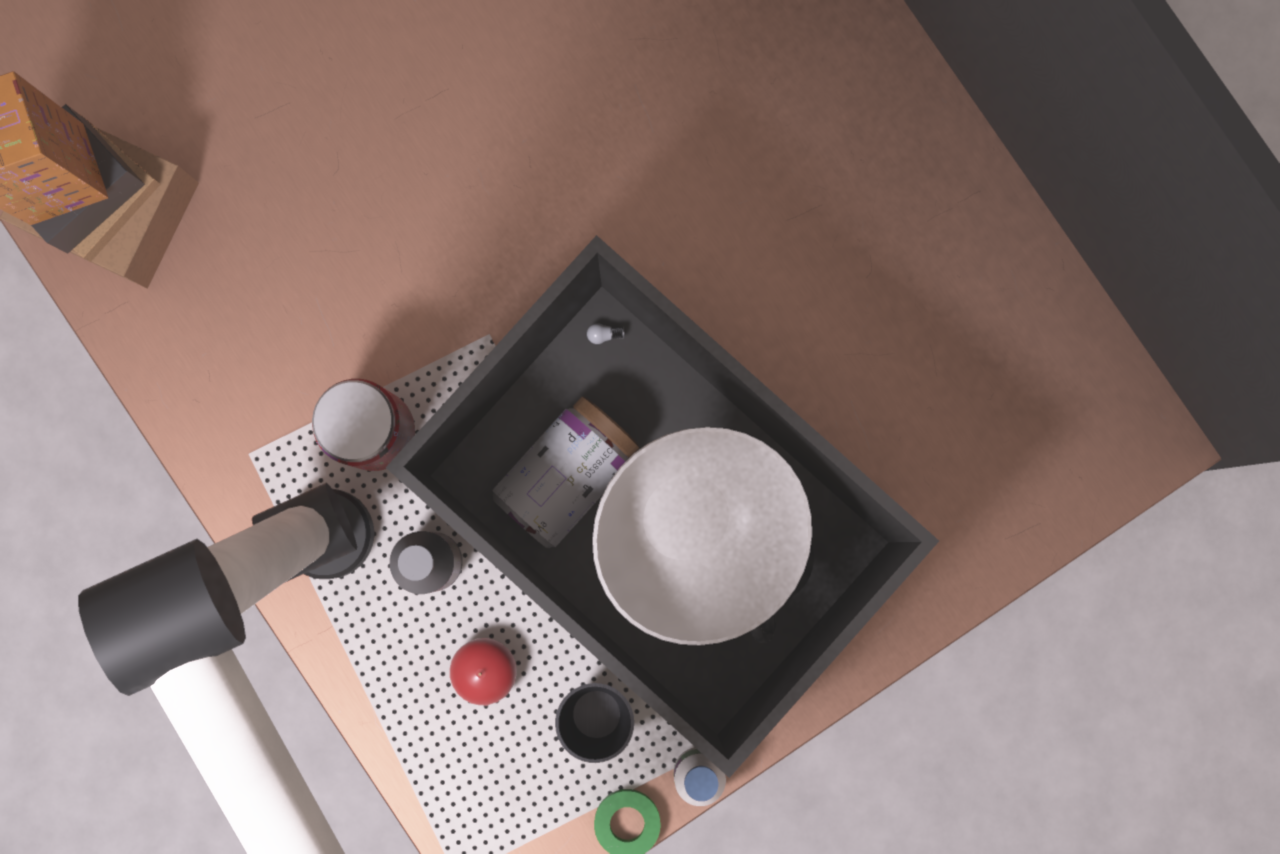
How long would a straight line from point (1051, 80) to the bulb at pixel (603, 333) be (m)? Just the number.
0.47
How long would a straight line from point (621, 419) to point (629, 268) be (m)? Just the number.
0.24
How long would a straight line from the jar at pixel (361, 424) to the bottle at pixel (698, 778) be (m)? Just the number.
0.43
